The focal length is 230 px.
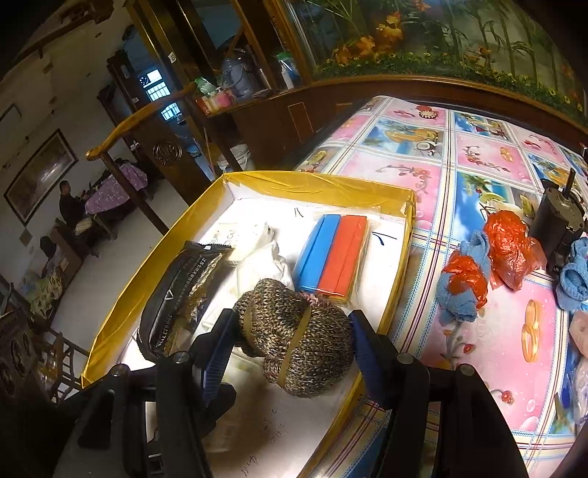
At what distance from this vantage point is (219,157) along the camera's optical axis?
6.013 ft

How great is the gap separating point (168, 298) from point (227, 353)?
118mm

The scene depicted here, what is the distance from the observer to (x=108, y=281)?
6.584 feet

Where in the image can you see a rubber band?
(294, 338)

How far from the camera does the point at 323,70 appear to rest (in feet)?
3.376

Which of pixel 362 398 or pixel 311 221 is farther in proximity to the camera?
pixel 311 221

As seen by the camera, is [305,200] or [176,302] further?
[305,200]

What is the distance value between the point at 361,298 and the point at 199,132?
2.195 m

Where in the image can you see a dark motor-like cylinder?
(559, 217)

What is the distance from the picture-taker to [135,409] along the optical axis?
5.2 cm

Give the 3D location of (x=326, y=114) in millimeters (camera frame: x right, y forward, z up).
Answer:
(229, 1224, 885)

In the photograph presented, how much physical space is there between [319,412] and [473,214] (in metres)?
0.235

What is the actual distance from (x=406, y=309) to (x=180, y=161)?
802 millimetres

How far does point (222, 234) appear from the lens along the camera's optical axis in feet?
0.770

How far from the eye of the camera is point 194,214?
0.259 m

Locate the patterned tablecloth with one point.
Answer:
[478,154]

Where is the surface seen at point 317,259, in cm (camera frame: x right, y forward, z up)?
(2.2, 17.9, -0.5)

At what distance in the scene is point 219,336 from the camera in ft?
0.299

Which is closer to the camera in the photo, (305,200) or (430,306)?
(430,306)

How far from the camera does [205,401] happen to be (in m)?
0.064

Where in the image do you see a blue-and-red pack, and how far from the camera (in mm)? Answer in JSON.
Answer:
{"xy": [334, 254], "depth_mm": 178}
